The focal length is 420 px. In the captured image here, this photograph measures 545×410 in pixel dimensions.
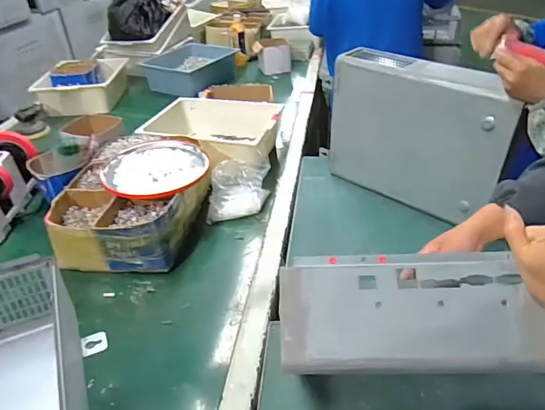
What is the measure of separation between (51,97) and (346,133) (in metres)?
0.997

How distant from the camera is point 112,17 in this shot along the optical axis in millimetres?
1630

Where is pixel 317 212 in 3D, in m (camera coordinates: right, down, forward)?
(0.102, 0.017, 0.964)

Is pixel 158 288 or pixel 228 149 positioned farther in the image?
pixel 228 149

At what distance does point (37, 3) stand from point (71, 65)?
0.823ft

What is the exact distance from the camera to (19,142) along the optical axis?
1017 mm

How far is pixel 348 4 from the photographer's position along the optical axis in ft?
4.525

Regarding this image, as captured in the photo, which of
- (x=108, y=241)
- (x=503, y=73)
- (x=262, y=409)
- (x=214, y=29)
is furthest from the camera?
(x=214, y=29)

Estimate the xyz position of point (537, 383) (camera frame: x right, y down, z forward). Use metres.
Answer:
(0.397, 0.266, 0.632)

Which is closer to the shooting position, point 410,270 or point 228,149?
point 410,270

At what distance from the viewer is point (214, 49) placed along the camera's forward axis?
1.759 metres

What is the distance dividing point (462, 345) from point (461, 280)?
0.202ft

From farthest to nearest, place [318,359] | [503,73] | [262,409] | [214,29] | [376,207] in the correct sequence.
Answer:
1. [214,29]
2. [376,207]
3. [503,73]
4. [262,409]
5. [318,359]

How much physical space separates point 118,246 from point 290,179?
0.467 m

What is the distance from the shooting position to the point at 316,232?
908mm

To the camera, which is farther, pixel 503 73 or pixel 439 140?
pixel 439 140

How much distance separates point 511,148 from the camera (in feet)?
2.609

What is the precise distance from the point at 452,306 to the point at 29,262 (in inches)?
18.93

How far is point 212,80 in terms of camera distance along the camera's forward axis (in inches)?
63.34

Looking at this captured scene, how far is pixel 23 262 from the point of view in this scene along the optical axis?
509mm

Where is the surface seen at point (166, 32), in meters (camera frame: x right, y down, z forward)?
(-0.412, -0.668, 1.639)

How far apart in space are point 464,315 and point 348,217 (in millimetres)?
559

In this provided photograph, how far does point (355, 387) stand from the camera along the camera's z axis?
64.0 cm
